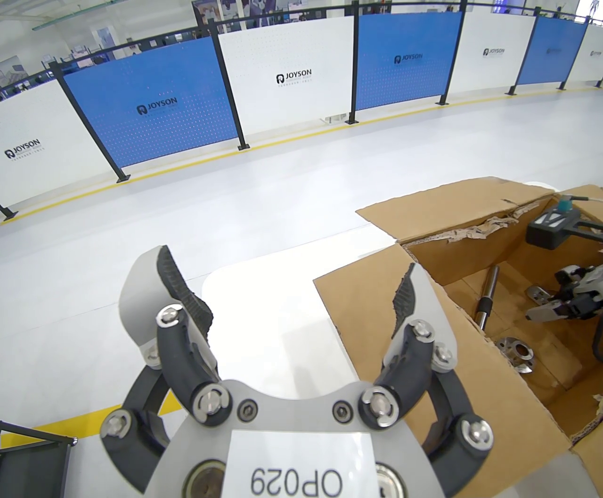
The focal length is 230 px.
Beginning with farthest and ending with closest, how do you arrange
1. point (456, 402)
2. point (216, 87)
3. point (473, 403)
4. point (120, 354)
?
1. point (216, 87)
2. point (120, 354)
3. point (473, 403)
4. point (456, 402)

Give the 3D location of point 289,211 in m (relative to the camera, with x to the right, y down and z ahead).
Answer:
(-0.015, -0.315, 1.696)

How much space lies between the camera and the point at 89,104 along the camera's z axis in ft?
6.403

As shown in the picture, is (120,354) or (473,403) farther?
(120,354)

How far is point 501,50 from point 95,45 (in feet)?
16.142

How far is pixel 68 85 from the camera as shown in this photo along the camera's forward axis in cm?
181.0

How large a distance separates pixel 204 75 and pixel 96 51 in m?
1.036

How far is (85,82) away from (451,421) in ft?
10.043

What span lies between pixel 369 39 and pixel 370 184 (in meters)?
1.809

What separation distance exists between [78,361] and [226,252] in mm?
958

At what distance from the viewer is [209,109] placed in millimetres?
2298

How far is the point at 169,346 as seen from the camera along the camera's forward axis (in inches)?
2.77

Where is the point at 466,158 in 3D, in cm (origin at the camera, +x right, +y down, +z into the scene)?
(161.2, -88.3, 200.7)

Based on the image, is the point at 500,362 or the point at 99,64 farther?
the point at 99,64

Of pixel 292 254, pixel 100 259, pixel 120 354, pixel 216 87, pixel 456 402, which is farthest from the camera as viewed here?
pixel 216 87

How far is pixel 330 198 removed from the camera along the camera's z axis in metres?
1.763

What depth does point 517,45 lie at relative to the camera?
2.648m

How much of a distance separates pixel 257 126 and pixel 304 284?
264.6 cm

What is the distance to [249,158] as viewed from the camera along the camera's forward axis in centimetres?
240.2

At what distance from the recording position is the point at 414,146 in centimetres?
224.5

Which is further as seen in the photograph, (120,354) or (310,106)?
(310,106)

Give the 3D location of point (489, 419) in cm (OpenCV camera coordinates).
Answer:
(15.3, 12.7, 15.9)

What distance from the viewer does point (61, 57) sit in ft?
5.909
